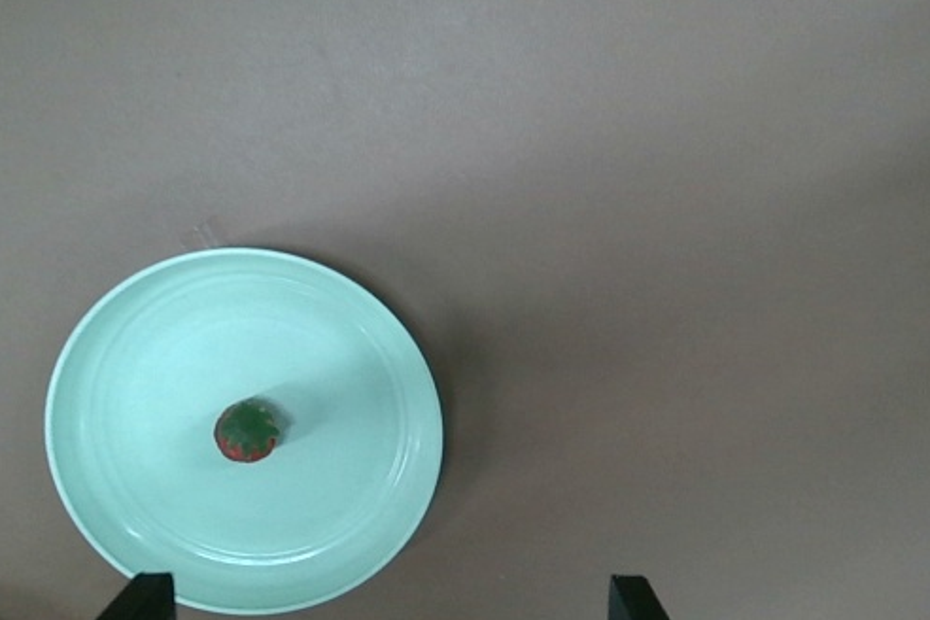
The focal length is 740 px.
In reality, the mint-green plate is 197 millimeters wide.
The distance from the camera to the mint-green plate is 376 millimeters.
